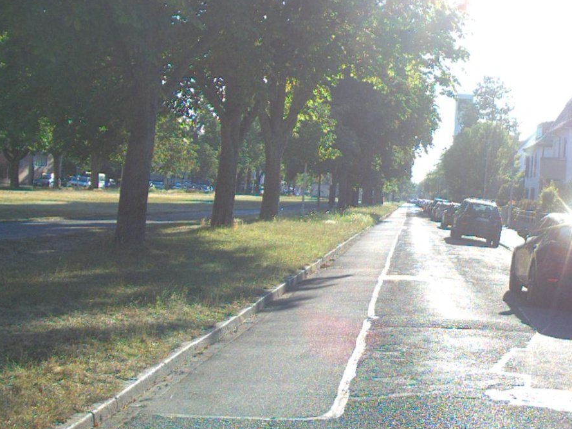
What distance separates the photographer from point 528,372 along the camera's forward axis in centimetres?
929

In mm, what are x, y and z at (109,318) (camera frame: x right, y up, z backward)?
(-1803, -1016, -11068)

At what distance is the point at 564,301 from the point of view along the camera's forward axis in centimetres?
1693

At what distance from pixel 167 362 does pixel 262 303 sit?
5637 millimetres

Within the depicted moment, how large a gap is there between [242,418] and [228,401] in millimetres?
629

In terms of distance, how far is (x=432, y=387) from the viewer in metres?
8.51

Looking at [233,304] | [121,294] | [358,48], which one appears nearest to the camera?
[121,294]

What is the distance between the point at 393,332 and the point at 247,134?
19.5m

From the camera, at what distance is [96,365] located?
8.52m

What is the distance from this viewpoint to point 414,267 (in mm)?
24138

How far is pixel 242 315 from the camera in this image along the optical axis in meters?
13.2

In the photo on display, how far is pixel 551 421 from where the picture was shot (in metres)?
7.14

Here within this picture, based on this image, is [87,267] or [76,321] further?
[87,267]

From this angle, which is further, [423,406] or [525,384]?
[525,384]

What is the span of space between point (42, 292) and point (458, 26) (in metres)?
26.5

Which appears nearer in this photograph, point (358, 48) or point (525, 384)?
point (525, 384)

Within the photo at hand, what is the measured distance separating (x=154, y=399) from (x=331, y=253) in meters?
19.4

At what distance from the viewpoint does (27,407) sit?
7.06 m

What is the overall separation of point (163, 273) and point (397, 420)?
9.43 metres

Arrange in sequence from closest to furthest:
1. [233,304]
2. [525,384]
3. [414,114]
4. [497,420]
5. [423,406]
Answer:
[497,420], [423,406], [525,384], [233,304], [414,114]

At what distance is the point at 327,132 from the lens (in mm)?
59587

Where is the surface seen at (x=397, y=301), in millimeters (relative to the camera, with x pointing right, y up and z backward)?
(1667, -1250, -15575)

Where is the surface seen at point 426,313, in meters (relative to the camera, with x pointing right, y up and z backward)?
(1.89, -1.28, -13.88)
